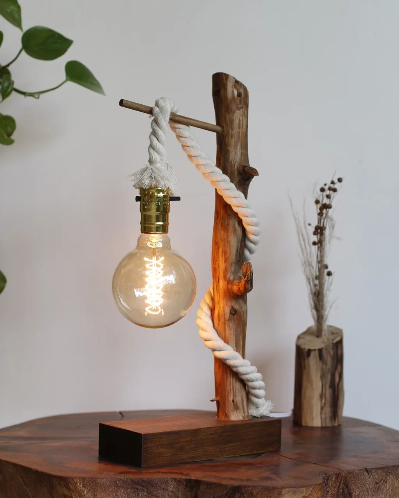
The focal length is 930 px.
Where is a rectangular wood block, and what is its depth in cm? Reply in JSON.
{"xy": [186, 439], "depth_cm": 102.1}
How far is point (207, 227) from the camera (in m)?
1.370
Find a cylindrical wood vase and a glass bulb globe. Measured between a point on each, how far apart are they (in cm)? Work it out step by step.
Cylindrical wood vase: at (318, 378), depth ≈ 123.2 cm
Glass bulb globe: at (154, 283), depth ≈ 101.8 cm
Gap across the image ≈ 24.6 cm
Depth gap = 123.2 - 101.8 = 21.4 cm
Distance = √(gap across the image² + depth gap²) = √(24.6² + 21.4²) = 32.6 cm
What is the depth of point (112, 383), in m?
1.357
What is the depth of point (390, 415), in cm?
143.6
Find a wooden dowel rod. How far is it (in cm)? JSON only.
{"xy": [172, 117], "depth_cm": 103.8}
